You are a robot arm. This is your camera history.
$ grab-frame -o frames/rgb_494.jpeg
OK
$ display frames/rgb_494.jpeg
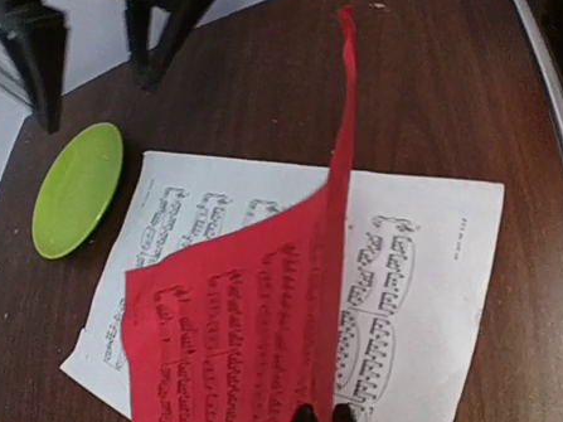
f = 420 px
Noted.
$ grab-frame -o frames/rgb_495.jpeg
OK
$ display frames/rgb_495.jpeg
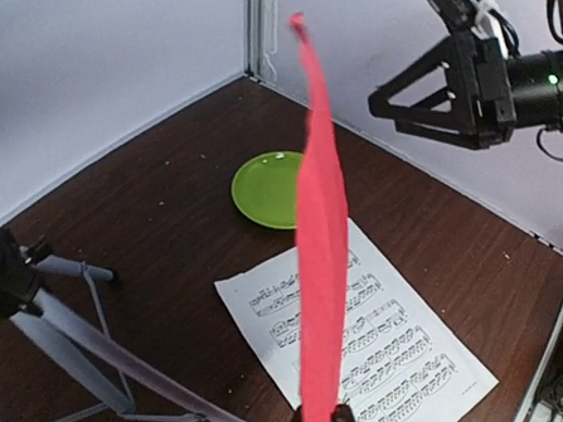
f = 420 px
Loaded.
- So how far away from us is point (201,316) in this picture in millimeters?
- 488mm
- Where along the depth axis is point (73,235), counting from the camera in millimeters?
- 562mm
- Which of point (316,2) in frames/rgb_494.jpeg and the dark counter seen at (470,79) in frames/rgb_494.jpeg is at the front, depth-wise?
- The dark counter seen at (470,79) in frames/rgb_494.jpeg
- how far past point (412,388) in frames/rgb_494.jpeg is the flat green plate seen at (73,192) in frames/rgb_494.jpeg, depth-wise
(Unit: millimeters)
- 222mm
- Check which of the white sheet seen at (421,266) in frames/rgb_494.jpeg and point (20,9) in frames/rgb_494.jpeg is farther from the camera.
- The white sheet seen at (421,266) in frames/rgb_494.jpeg
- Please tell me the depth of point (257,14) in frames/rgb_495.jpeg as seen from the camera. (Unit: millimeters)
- 783mm
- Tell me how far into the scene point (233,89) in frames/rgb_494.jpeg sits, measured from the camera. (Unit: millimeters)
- 365mm
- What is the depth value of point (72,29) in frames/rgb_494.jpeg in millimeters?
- 540mm
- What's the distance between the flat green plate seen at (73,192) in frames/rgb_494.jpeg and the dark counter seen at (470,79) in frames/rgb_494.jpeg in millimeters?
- 391mm
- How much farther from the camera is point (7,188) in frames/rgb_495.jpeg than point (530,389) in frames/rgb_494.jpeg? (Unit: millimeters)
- 408mm
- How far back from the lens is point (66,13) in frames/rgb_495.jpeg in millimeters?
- 513mm
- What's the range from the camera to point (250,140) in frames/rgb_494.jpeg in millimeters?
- 326mm
